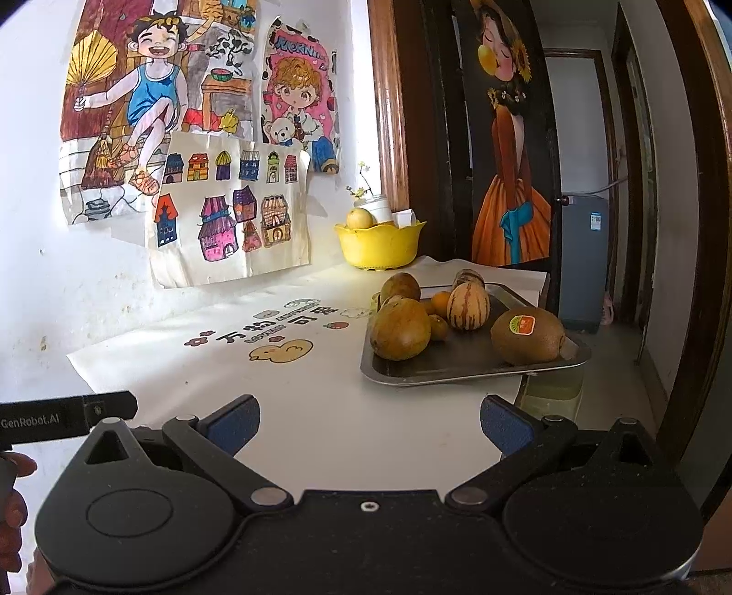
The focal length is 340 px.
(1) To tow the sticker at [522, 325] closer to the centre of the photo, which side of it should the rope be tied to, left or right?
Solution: Left.
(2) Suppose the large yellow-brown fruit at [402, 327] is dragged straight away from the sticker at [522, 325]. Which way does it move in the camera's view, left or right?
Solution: Left.
